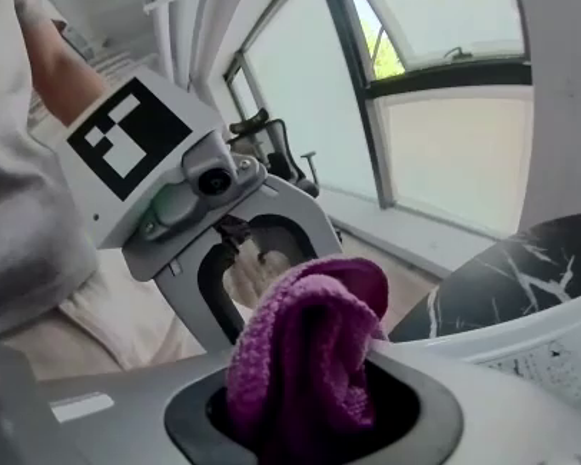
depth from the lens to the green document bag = no green document bag visible
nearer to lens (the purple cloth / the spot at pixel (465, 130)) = the purple cloth
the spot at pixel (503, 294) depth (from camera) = 0.166 meters
